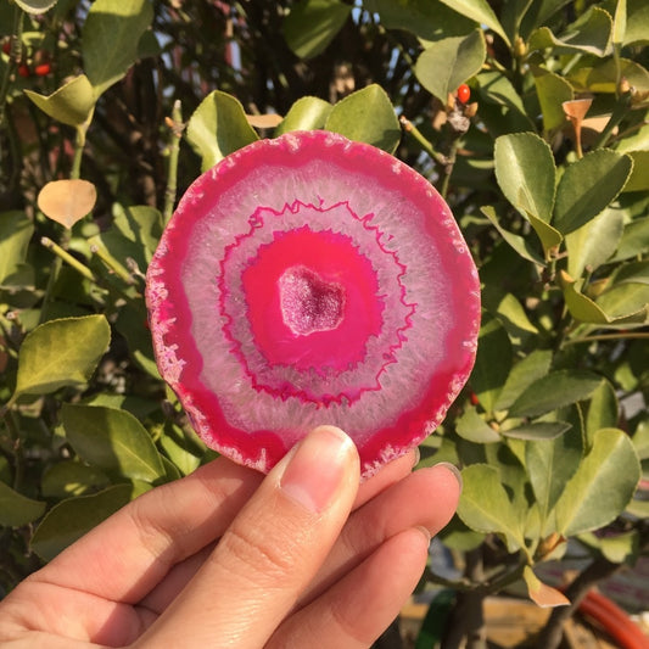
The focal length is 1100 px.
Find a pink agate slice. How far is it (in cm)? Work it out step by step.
Position in the image: (312, 300)
Opposite edges: (161, 246), (473, 358)
Span in the image = √((473 - 161)² + (358 - 246)²) = 331 px
Actual span ≈ 7.2 cm
Distance from the camera = focal length · actual span / span in the image = 1100 · 7.2 / 331 = 23.9 cm
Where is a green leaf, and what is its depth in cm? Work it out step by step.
Position in the image: (599, 485)
Opposite edges: (568, 536), (628, 437)
Span in the image = √((628 - 568)² + (536 - 437)²) = 116 px
Actual span ≈ 2.9 cm
Distance from the camera = focal length · actual span / span in the image = 1100 · 2.9 / 116 = 27.5 cm
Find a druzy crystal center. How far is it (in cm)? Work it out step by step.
Position in the image: (309, 302)
Opposite edges: (281, 275), (336, 326)
Span in the image = √((336 - 281)² + (326 - 275)²) = 75 px
Actual span ≈ 1.7 cm
Distance from the camera = focal length · actual span / span in the image = 1100 · 1.7 / 75 = 24.9 cm
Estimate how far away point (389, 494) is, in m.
0.261
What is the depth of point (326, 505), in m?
0.227
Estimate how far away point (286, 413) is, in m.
0.241
